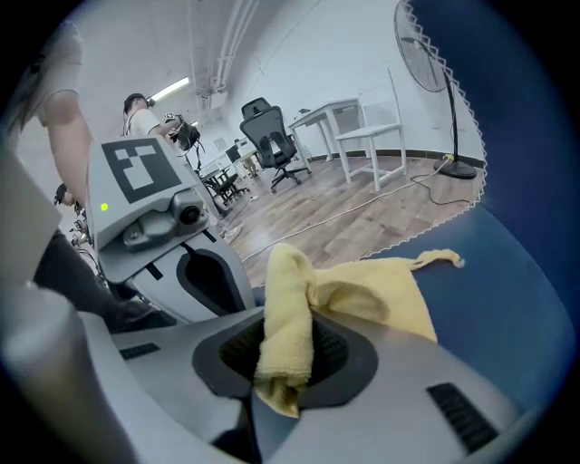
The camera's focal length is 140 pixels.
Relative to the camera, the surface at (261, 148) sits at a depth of 1491 millimeters.
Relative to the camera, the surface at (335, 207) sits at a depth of 951 millimeters.
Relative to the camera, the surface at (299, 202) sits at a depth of 1270 millimeters.
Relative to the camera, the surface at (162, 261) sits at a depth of 77 millimeters.
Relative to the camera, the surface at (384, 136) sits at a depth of 1170 millimeters.
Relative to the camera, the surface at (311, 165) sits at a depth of 2210 millimeters.
